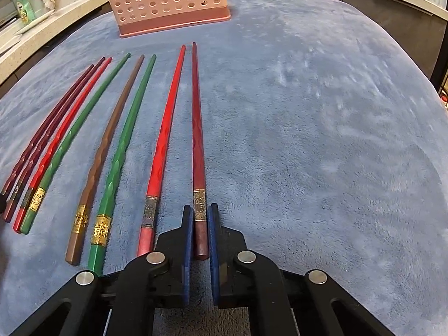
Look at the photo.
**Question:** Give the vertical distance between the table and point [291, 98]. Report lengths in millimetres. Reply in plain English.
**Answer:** Its height is 0 mm.

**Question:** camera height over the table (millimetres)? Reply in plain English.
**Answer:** It's 119 mm up.

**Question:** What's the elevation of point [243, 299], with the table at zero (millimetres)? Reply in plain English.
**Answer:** Its height is 42 mm.

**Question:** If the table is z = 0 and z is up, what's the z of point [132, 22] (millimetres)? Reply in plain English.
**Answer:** Its height is 21 mm.

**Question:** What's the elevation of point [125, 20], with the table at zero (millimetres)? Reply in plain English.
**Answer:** Its height is 28 mm.

